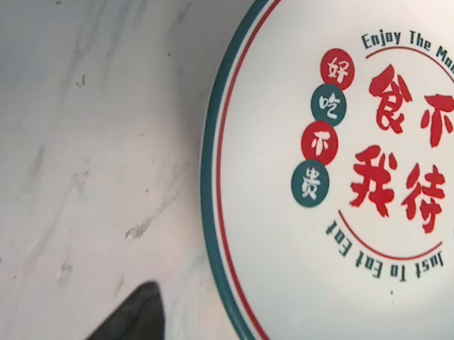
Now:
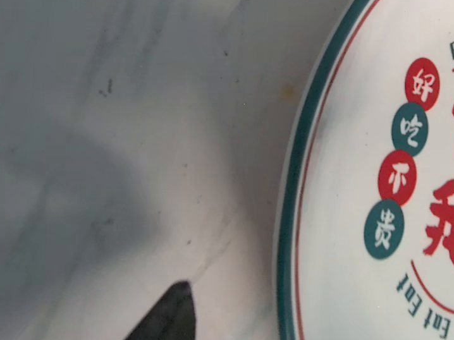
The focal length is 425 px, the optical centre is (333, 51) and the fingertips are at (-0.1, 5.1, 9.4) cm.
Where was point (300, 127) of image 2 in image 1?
[211, 106]
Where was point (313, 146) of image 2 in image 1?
[227, 120]
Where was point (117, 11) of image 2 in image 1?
[86, 29]
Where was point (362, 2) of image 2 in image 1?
[259, 6]
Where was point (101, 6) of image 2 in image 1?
[75, 26]
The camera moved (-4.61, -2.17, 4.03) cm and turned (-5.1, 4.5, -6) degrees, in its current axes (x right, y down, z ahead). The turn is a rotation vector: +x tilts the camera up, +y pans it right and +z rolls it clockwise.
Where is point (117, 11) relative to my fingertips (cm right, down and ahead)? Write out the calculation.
Match in image 1: (86, 29)
Lens distortion: small
Without the rotation = (86, 29) rotated by (5.1, -4.5, 6) degrees = (42, -41)
Disparity in x = 42 − 117 = -75 px
Pixels from centre = 42 − 333 = -291 px
Depth = (focal length × move right − pixels from centre × move ahead) / disparity = (425 × (-4.61) − (-291) × 4.03) / (-75) = (-1959.25 − (-1172.73)) / (-75) = -786.52 / (-75) = 10.5 cm
Right of the camera = (x − centre x) × depth / focal length = (117 − 333) × 10.5 / 425 = -5.3 cm
Down from the camera = (y − centre y) × depth / focal length = (11 − 51) × 10.5 / 425 = -1.0 cm
From the fingertips = (right, down, depth) − fingertips = (-5.3, -1.0, 10.5) − (-0.1, 5.1, 9.4) = (-5.2, -6.1, 1.1) cm
Between the fingers? no
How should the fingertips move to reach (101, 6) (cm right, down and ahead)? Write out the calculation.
Match in image 1: (75, 26)
Lens distortion: small
Without the rotation = (75, 26) rotated by (5.1, -4.5, 6) degrees = (30, -45)
Disparity in x = 30 − 101 = -71 px
Pixels from centre = 30 − 333 = -303 px
Depth = (focal length × move right − pixels from centre × move ahead) / disparity = (425 × (-4.61) − (-303) × 4.03) / (-71) = (-1959.25 − (-1221.09)) / (-71) = -738.16 / (-71) = 10.4 cm
Right of the camera = (x − centre x) × depth / focal length = (101 − 333) × 10.4 / 425 = -5.7 cm
Down from the camera = (y − centre y) × depth / focal length = (6 − 51) × 10.4 / 425 = -1.1 cm
From the fingertips = (right, down, depth) − fingertips = (-5.7, -1.1, 10.4) − (-0.1, 5.1, 9.4) = (-5.6, -6.2, 1.0) cm
Between the fingers? no
